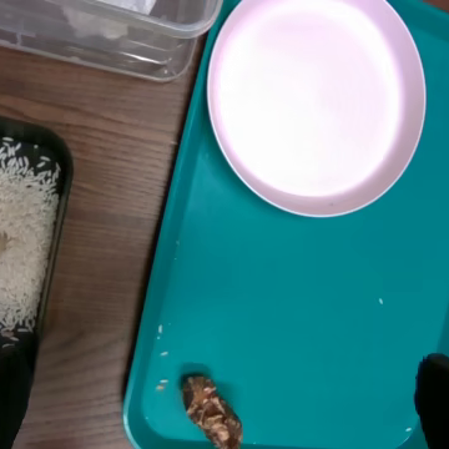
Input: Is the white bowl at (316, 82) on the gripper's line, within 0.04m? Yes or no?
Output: no
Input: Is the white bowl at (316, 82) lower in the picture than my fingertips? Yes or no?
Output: no
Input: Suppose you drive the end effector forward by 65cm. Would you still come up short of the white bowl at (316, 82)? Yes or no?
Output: no
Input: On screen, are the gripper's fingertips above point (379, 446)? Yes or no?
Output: yes
